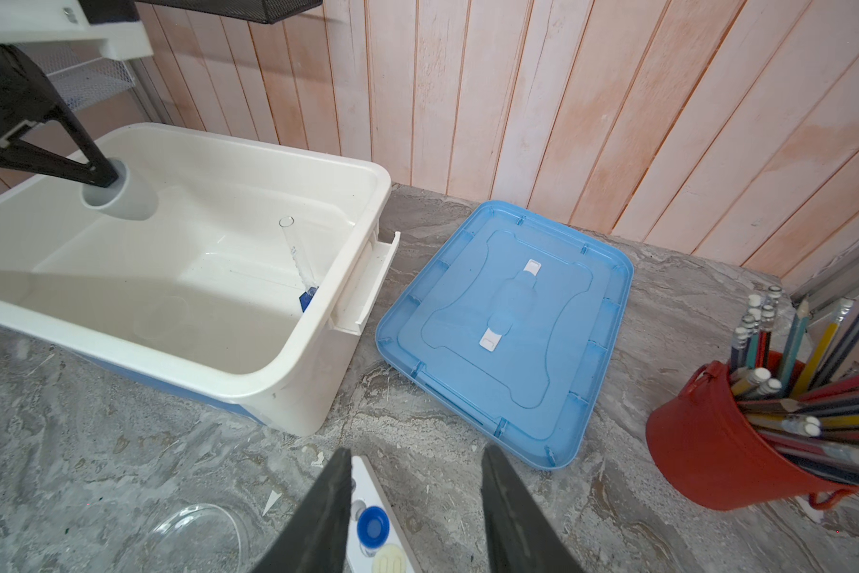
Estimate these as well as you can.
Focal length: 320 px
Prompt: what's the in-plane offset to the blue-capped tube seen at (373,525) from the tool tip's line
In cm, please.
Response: left 1.9 and down 7.7

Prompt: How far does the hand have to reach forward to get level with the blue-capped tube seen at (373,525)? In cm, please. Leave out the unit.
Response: 2.5

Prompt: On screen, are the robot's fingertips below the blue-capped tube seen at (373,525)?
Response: no

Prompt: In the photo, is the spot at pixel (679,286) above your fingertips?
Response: yes

